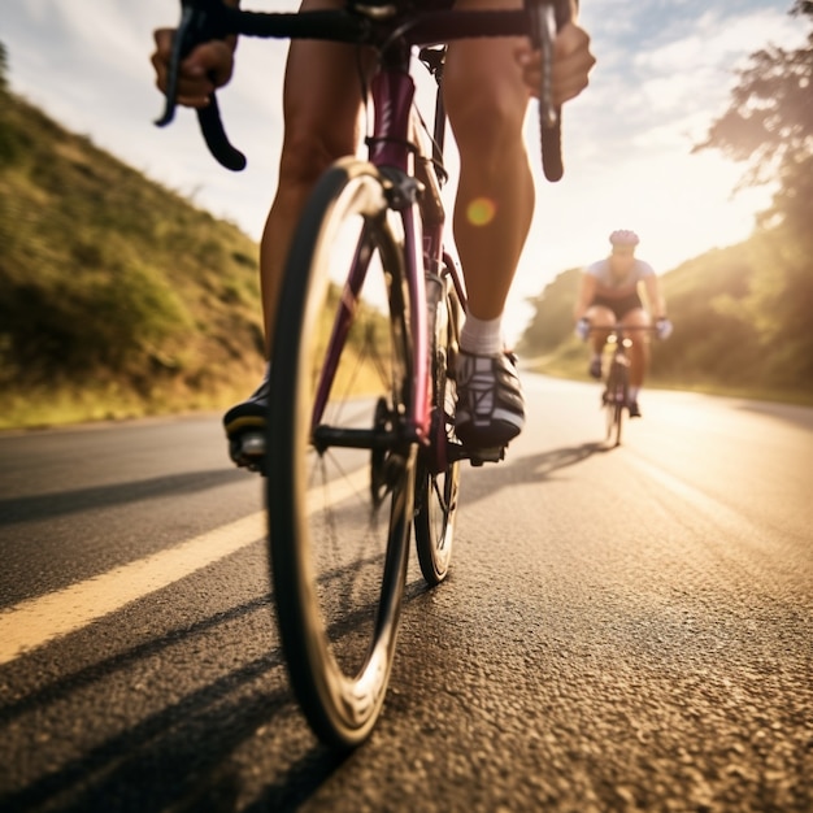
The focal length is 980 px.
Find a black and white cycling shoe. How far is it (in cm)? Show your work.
Pixel: (487, 404)
Edges: (487, 356), (488, 460)
Apparent span = √((488 − 487)² + (460 − 356)²) = 104 px
True span ≈ 15.2 cm
Distance = focal length × true span / apparent span = 980 × 15.2 / 104 = 143.2 cm
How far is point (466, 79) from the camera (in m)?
1.318
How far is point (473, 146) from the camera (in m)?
1.349
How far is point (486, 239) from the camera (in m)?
1.413
